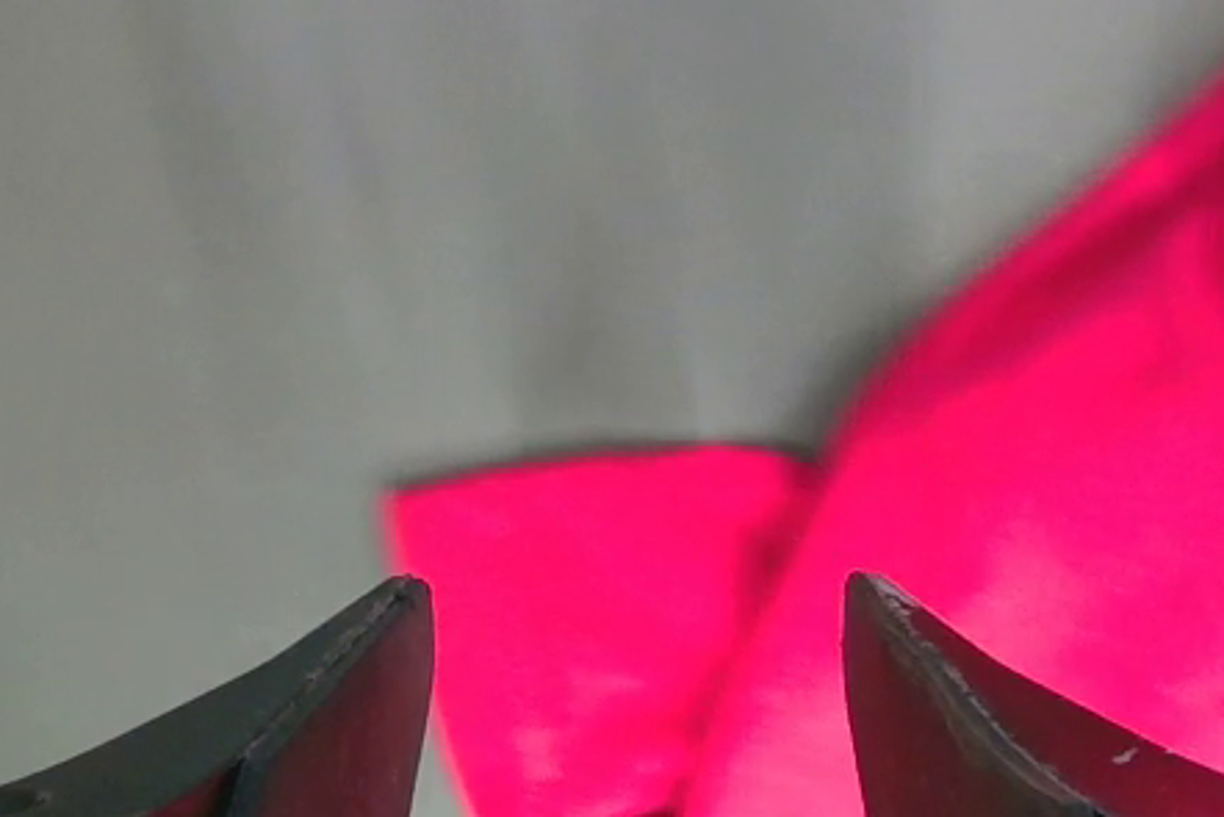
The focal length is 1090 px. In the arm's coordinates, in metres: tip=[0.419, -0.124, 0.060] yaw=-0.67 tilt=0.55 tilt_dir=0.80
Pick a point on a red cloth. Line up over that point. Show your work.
Red cloth: at (1181, 461)
Where the gripper would land: (623, 512)
Error right in the image ≈ 0.083 m
Error up in the image ≈ 0.015 m
Image right, in the arm's axes = (cos(yaw), sin(yaw)) = (cos(-0.67), sin(-0.67)) = (0.784, -0.621)
Image up, in the arm's axes = (-sin(yaw), cos(yaw)) = (0.621, 0.784)
Move = error right × image right + error up × image up = 0.083 × (0.784, -0.621) + 0.015 × (0.621, 0.784) = (0.074, -0.040) m
New position = tip + move = (0.419, -0.124) + (0.074, -0.040) = (0.493, -0.164) m
Distance to move = √(0.074² + (-0.040)²) = 0.084 m
Lined up to begin with (within 0.02 m)? 0.084 ≥ 0.02, so no
